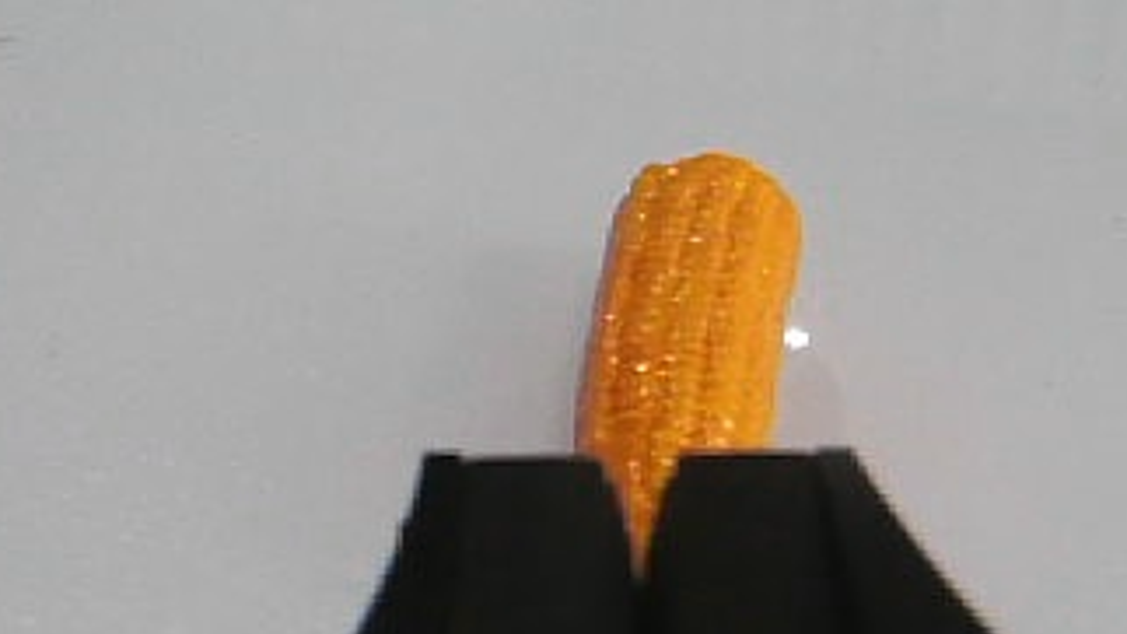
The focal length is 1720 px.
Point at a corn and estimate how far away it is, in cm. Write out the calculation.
Position in the image: (705, 243)
Opposite edges: (588, 341), (774, 369)
Size in pixels = √((774 − 588)² + (369 − 341)²) = 188 px
Physical size ≈ 4.0 cm
Distance from the camera = focal length × physical size ÷ size in pixels = 1720 × 4.0 ÷ 188 = 36.6 cm
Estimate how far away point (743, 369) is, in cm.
35.8
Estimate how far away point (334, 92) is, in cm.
53.2
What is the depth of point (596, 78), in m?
0.55
